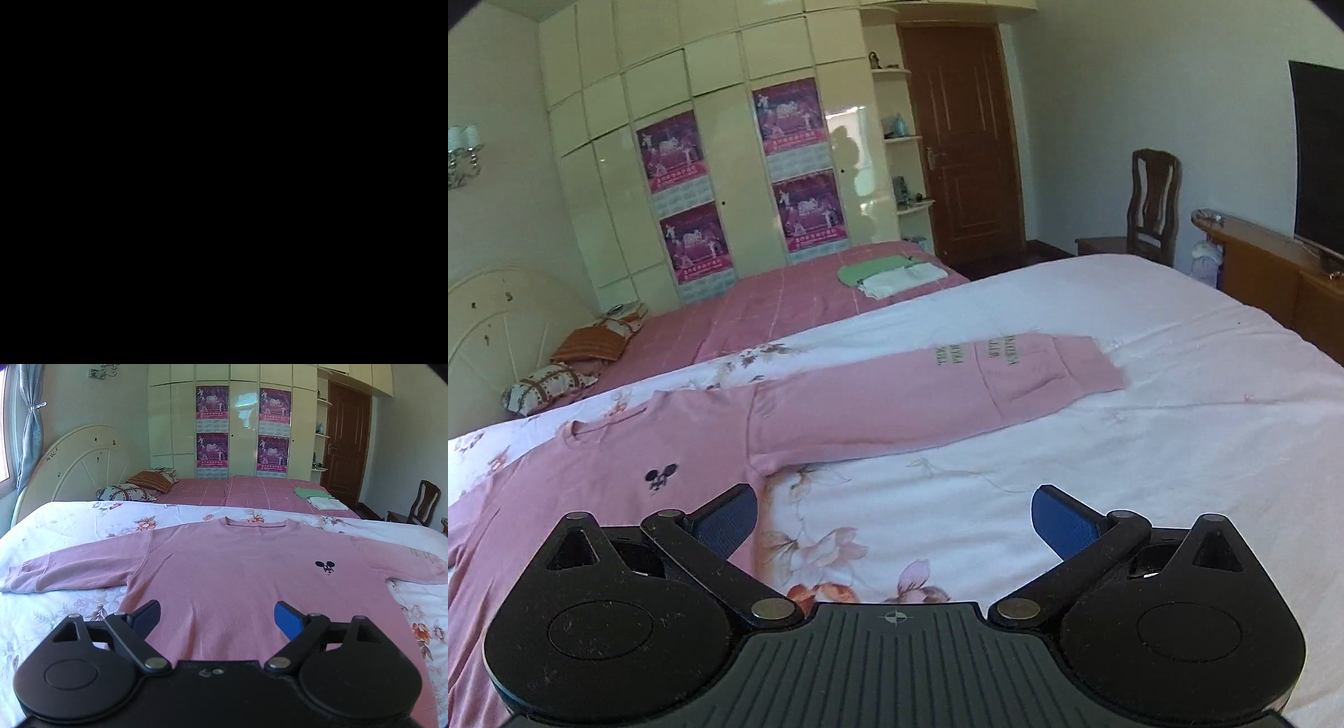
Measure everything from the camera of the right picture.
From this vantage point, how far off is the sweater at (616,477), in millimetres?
368 mm

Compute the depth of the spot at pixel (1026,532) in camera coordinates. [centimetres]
25.3 cm

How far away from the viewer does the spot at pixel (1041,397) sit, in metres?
0.361 m

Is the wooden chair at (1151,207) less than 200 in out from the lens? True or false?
true

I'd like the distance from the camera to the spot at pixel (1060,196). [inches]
102.5 in

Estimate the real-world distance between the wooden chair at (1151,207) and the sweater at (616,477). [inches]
93.1 in

